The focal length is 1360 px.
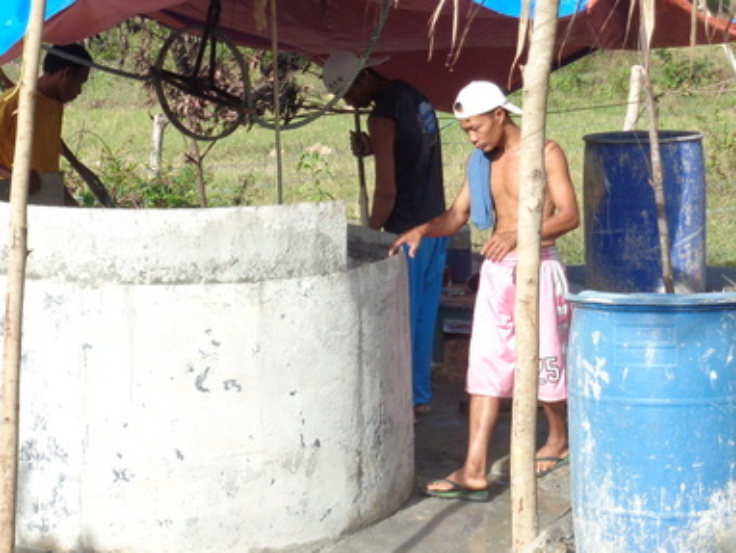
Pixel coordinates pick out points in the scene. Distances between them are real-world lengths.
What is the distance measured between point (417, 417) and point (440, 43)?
2.52 metres

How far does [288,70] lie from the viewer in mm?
8213

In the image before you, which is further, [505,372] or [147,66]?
[147,66]

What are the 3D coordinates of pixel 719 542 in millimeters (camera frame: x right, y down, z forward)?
(1062, 803, 4146)

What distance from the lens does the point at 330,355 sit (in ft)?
16.0

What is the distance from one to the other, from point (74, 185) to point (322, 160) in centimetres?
729

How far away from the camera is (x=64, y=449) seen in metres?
4.76

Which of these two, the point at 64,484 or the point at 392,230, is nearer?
the point at 64,484

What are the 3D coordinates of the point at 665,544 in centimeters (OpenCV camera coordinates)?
(90, 81, 415)

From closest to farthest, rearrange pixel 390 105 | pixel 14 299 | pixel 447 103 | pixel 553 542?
pixel 14 299, pixel 553 542, pixel 390 105, pixel 447 103

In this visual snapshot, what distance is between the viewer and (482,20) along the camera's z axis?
7.16 meters

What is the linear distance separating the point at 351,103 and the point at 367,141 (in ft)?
2.25

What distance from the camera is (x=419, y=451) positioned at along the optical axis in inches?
242

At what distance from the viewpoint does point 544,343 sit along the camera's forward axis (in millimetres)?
5422

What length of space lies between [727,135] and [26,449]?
998 cm

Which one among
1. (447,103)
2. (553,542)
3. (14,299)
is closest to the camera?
(14,299)

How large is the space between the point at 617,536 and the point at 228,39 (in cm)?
429

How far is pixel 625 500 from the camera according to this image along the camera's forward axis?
417 cm

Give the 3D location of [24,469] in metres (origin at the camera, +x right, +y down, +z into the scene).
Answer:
(-1.23, 0.69, 4.86)

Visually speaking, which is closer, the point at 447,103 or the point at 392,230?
the point at 392,230

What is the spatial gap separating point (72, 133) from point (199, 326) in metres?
13.3

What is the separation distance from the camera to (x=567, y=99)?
75.6ft

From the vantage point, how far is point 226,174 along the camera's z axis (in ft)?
49.3
